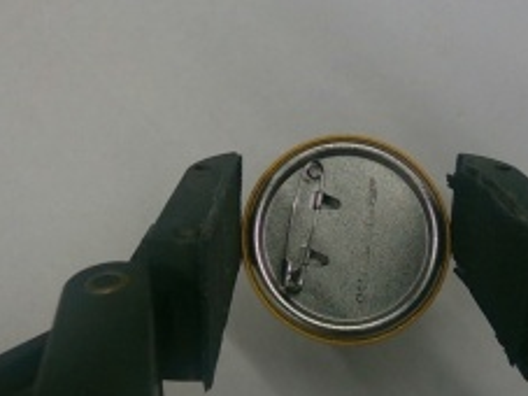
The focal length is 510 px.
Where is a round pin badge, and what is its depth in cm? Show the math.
Location: (345, 243)
Opposite edges: (346, 136), (346, 341)
Size in pixels = 341 - 136 = 205 px
True size ≈ 3.9 cm
Distance = focal length · true size / size in pixels = 510 · 3.9 / 205 = 9.7 cm
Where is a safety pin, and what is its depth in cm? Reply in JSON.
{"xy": [303, 229], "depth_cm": 9.8}
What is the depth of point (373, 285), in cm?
9.5
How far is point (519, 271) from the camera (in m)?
0.076
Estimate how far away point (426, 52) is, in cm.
15.4
